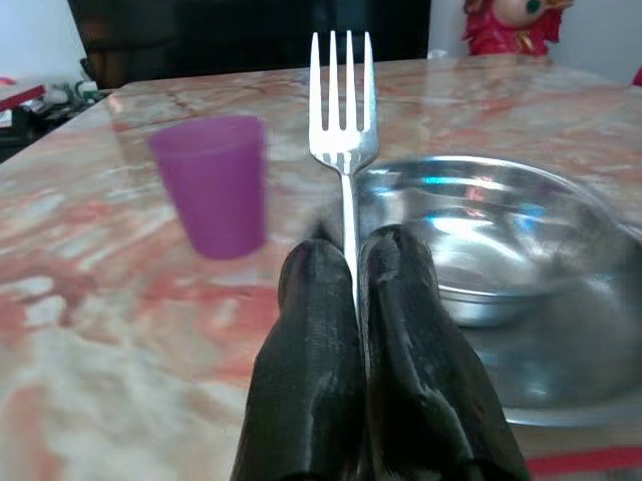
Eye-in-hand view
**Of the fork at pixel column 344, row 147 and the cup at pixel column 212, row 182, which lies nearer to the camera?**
fork

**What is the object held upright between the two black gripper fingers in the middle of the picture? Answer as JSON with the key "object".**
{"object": "fork"}

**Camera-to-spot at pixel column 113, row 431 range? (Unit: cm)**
17.6

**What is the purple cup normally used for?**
Holding drinks

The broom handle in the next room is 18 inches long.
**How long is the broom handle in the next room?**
18 inches

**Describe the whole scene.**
A black two-fingered gripper holds a silver fork upright over a table with a marbled red, white and tan surface. A purple cup stands to the left, and shiny metal dishware sits to the right. In the background there is a large dark panel and a red figure.

